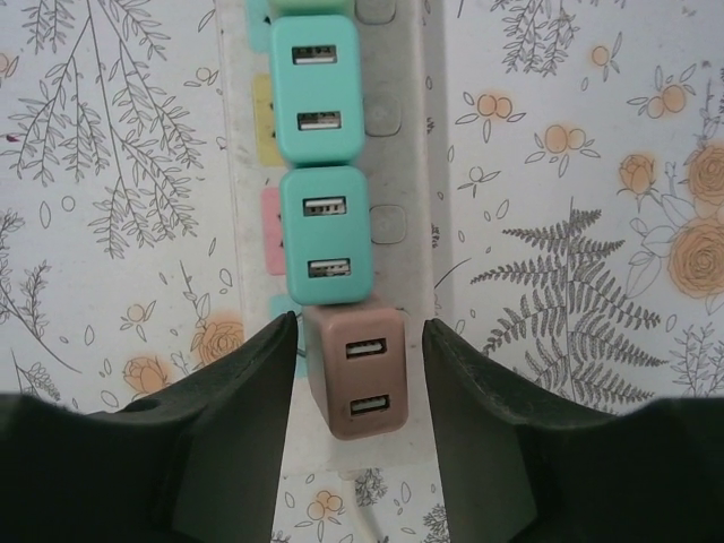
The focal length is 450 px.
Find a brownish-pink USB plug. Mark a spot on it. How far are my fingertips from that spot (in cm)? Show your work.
Where the fingertips would meet: at (359, 327), depth ≈ 14.9 cm
Brownish-pink USB plug: at (360, 390), depth ≈ 13.0 cm
Forward = object depth − fingertip depth = 13.0 − 14.9 = -1.9 cm
Right of the fingertips ≈ 0.1 cm
Down from the fingertips ≈ 1.6 cm
Distance = √(forward² + right² + down²) = √((-1.9)² + 0.1² + 1.6²) = 2.5 cm
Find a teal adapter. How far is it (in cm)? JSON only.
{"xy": [326, 238], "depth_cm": 12.8}
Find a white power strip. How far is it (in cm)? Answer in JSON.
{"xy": [421, 170], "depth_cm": 17.4}
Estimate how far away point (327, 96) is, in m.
0.12
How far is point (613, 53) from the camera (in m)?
0.21
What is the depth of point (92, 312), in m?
0.20
